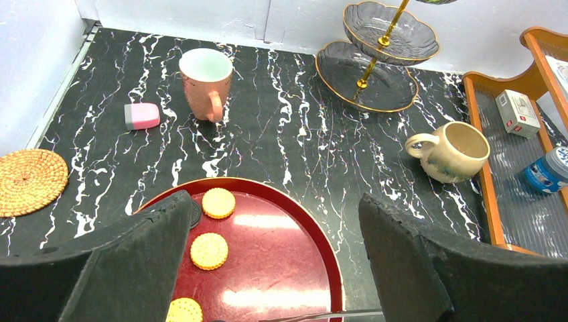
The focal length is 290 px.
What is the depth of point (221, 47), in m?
0.652
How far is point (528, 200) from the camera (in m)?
0.553
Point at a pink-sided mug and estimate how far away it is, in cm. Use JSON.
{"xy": [205, 66], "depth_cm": 45.7}
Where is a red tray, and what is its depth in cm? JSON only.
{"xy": [276, 280], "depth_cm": 38.5}
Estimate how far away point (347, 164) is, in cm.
52.6
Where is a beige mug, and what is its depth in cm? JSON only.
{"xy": [452, 154], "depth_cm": 47.6}
